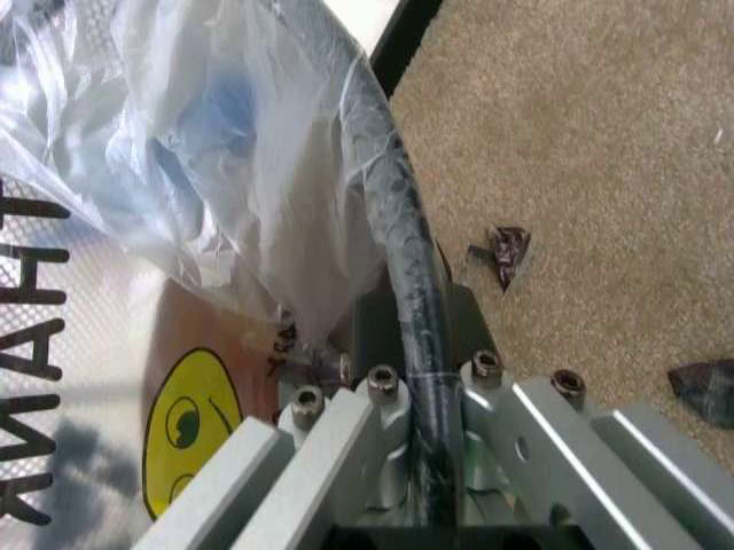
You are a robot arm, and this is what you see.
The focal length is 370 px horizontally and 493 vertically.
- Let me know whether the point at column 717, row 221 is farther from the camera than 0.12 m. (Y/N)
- Y
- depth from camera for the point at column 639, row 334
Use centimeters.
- 27.6 cm
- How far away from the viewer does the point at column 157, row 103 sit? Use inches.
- 5.6 in
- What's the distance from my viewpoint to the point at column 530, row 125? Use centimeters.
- 35.4 cm
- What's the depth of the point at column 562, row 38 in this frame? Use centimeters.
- 34.6 cm
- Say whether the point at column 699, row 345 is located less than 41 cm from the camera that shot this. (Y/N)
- Y
